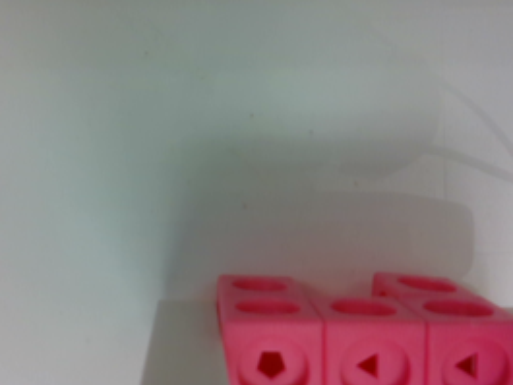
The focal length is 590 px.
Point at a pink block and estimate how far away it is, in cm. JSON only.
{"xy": [271, 325], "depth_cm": 11.5}
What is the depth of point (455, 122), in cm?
15.0
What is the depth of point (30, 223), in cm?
15.0
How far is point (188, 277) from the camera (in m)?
0.151
